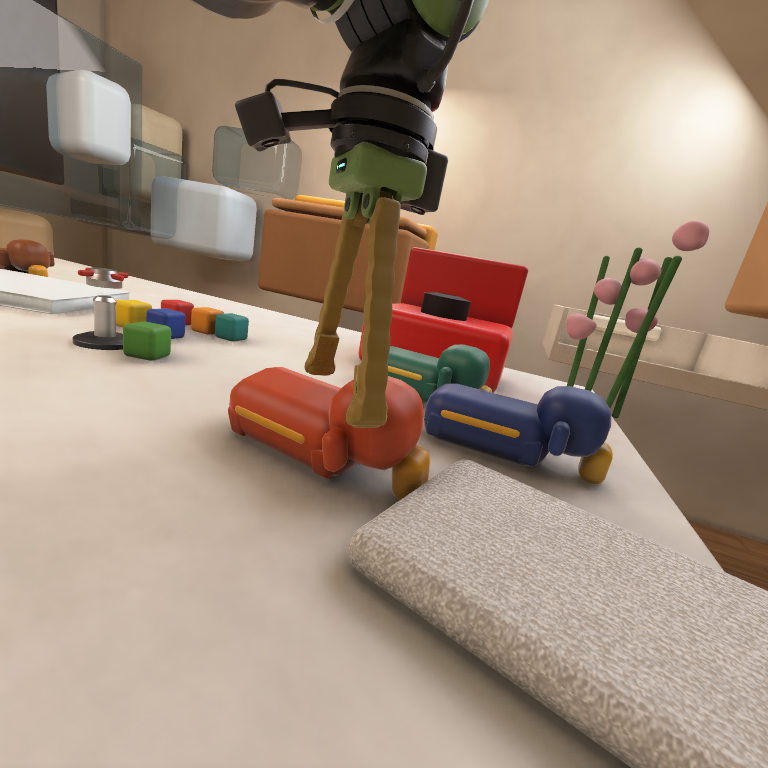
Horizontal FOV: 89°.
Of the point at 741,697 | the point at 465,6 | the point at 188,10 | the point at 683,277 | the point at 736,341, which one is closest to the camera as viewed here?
the point at 741,697

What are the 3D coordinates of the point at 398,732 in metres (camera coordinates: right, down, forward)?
(0.006, 0.148, 0.166)

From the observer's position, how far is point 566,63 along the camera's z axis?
174.7 cm

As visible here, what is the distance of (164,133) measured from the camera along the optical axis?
91.06 inches

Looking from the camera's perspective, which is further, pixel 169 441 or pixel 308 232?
pixel 308 232

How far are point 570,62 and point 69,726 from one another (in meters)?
2.431

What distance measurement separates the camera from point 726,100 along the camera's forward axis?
159.5cm

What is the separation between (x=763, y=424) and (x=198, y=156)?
3405 millimetres

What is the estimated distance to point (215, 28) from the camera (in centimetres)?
226.3

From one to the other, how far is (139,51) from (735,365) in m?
3.607

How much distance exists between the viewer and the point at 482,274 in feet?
2.840

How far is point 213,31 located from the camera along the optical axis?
2.270 meters

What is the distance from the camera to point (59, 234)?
2.580 metres

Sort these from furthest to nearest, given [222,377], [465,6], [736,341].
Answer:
[736,341] > [222,377] > [465,6]

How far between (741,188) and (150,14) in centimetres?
335.0

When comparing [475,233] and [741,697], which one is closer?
[741,697]

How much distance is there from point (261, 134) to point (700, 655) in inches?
14.52

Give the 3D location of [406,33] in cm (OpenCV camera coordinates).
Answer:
(1.2, -19.0, 21.1)

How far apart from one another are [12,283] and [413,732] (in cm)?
102.1

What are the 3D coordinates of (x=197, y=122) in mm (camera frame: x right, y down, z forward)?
(-1162, -1629, 2426)

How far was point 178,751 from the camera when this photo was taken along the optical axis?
0.480ft

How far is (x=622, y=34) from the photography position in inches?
65.45
